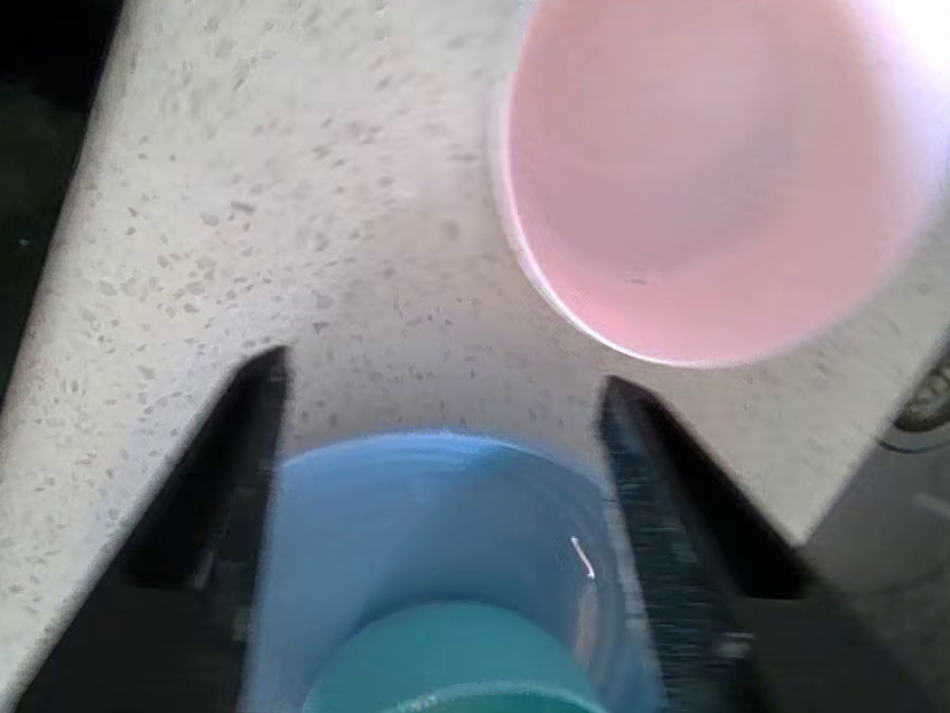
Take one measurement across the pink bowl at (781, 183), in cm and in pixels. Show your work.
True size ~ 12.1 cm
Opposite edges: (502, 183), (944, 183)
Size in pixels = 944 - 502 = 442 px
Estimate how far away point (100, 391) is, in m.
0.229
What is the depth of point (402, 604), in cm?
26.4
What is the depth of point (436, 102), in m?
0.214
